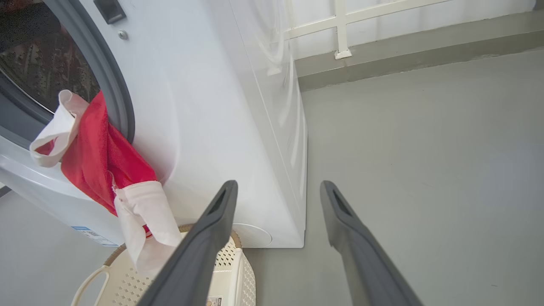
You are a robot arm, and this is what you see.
[request] Distance of pixel <465, 180> relative to the grey kerb located at <383, 64>?
[reply] It comes to 63.1 centimetres.
[request] Which sits in front relative to the camera, pixel <138, 247> or pixel <295, 24>?
[reply] Pixel <138, 247>, by the look of it.
[request] Can you see whether the grey kerb located at <383, 64> or pixel <465, 180> is farther from the camera?
[reply] The grey kerb located at <383, 64> is farther.
[request] From the camera, how far is pixel <287, 57>?
[reply] Close to 49.8 centimetres.
